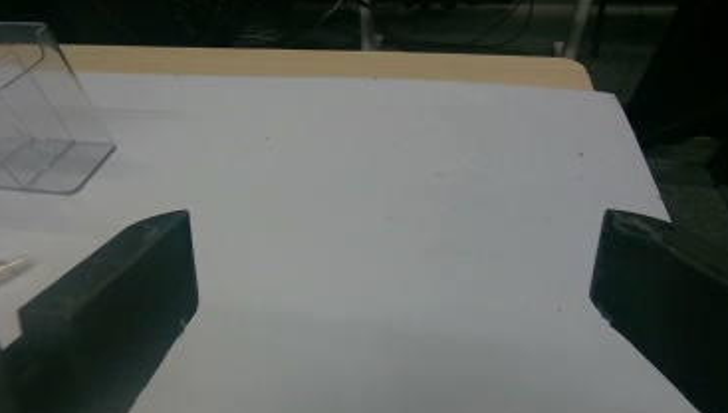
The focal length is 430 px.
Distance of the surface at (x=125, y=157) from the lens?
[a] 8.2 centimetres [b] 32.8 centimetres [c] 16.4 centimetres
b
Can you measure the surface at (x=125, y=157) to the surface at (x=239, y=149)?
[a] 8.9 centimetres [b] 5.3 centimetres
a
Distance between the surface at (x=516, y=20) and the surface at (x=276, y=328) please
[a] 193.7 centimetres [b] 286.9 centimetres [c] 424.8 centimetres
a
